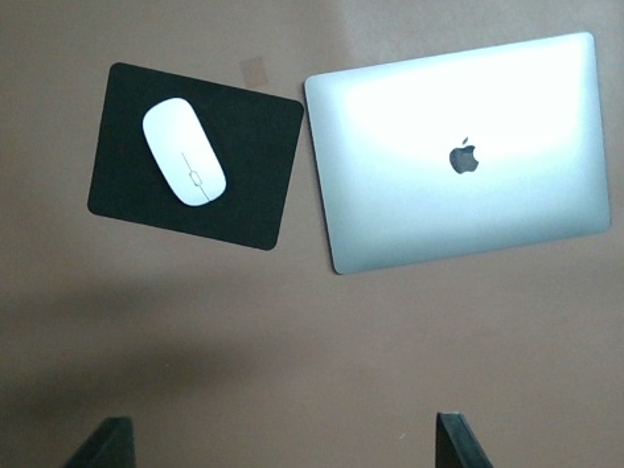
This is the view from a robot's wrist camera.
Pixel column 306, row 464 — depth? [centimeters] 58.8
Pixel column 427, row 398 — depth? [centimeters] 57.7
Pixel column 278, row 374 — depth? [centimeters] 57.3
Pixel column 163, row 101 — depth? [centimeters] 53.3
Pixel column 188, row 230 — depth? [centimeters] 55.2
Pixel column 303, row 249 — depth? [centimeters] 55.5
